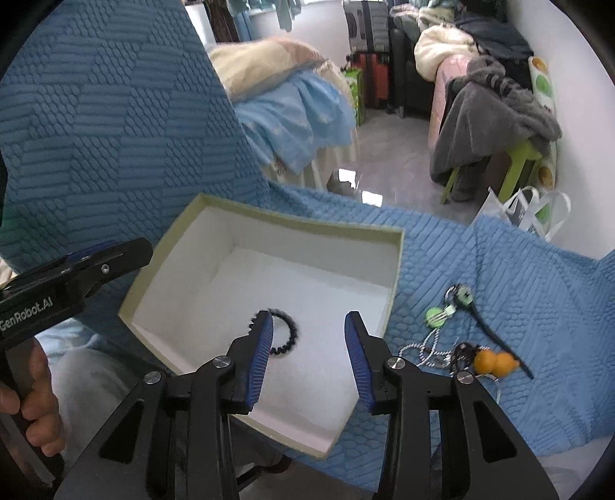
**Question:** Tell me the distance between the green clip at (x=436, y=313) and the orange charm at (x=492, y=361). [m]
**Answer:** 0.089 m

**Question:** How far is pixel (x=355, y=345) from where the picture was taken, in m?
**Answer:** 0.096 m

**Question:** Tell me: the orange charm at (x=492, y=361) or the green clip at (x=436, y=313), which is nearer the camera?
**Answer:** the orange charm

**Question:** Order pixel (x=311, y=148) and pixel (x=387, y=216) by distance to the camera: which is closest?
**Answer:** pixel (x=387, y=216)

